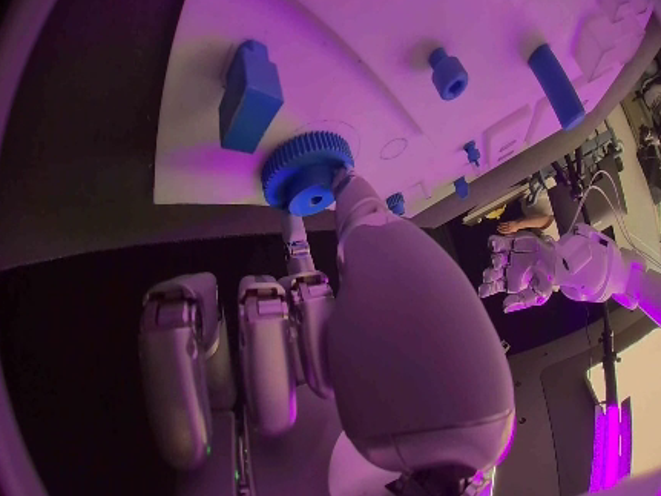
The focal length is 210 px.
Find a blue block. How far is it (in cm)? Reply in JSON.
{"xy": [253, 95], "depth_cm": 4.7}
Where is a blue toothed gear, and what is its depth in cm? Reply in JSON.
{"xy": [299, 175], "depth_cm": 11.7}
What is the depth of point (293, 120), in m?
0.09
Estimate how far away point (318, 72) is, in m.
0.07
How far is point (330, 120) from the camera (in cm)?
10.2
